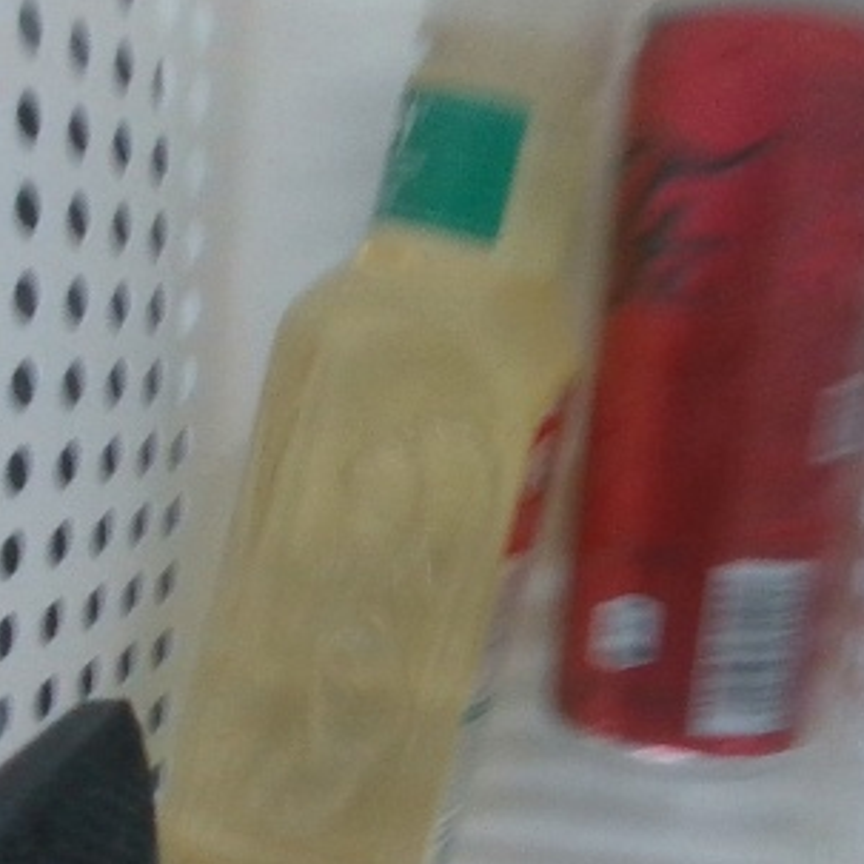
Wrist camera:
Camera-to-red can at (731, 400) range? Reply in plain English. -> Seen from the camera, the red can at (731, 400) lies at a depth of 0.24 m.
The red can at (731, 400) — how wide is it in reality? Reply in plain English. -> A gripper closing on the red can at (731, 400) needs an opening of about 0.05 m.
How far is the tea bottle at (360, 597) from where the picture was taken? Reply in plain English. -> The z-distance from the camera to the tea bottle at (360, 597) is 0.23 m.
Tell me the actual length of the red can at (731, 400). Reply in plain English. -> The longest side of the red can at (731, 400) is approximately 0.14 m.
